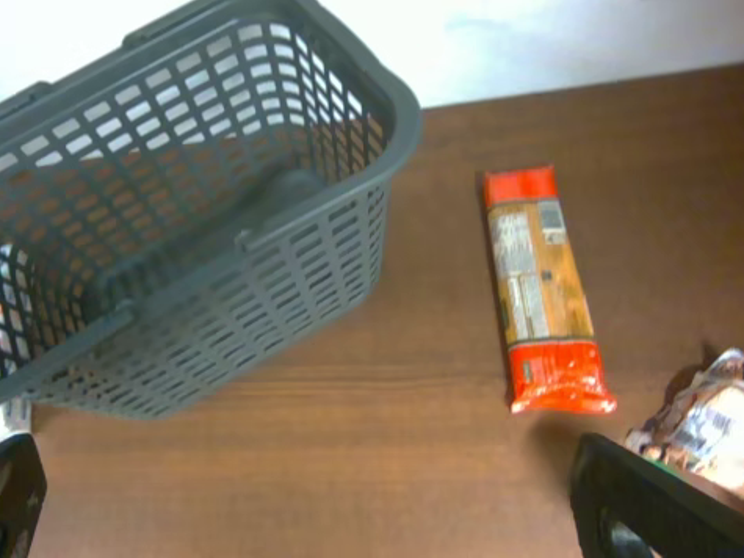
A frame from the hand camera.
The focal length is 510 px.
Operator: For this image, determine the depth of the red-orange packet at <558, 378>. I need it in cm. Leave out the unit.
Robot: 51.7
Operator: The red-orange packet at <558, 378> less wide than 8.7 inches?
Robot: yes
